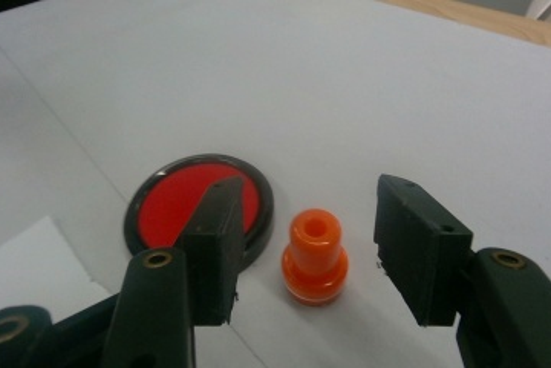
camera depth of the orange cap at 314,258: 11.3 centimeters
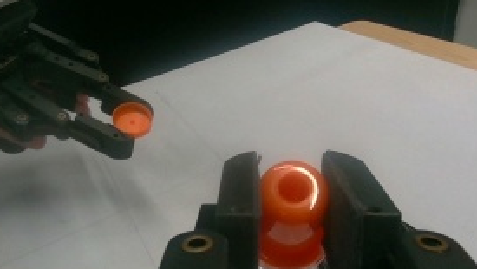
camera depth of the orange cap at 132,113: 26.0 centimeters
